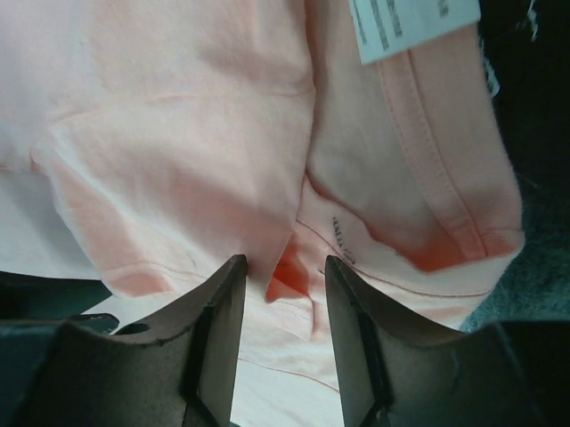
[request] Quick sanity check: is the white label closer than 6.8 inches to the end effector tips?
[reply] yes
[request] What advance is still needed to bring the fingertips level with the pink cloth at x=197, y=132, in inches?
[reply] The pink cloth is 1.8 inches ahead.
[request] The pink cloth, left or right of the fingertips, and how much, in inches?
[reply] Should be 1.5 inches to the left.
